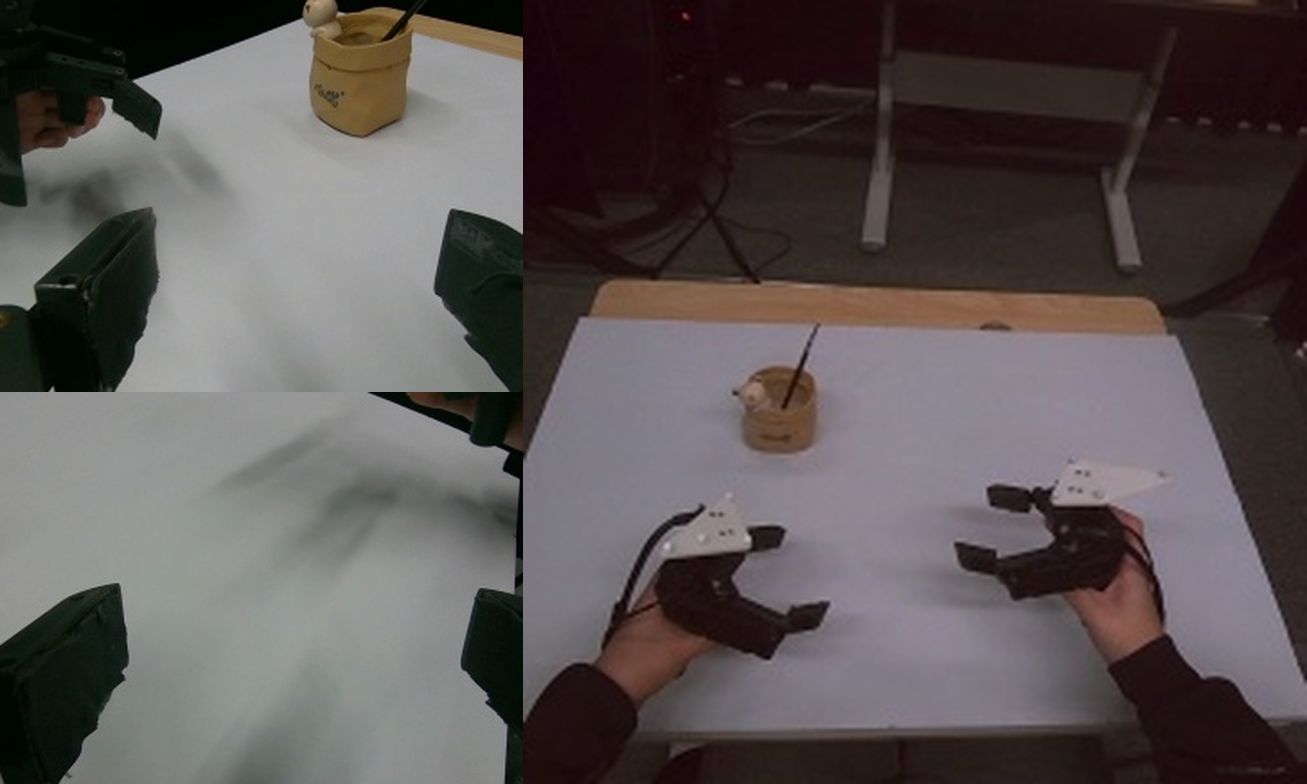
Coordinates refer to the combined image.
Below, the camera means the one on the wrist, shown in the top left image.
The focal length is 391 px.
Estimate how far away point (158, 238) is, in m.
0.28
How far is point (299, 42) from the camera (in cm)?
50.8
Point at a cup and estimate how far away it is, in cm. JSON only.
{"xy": [362, 70], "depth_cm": 28.6}
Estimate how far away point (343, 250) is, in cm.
24.2
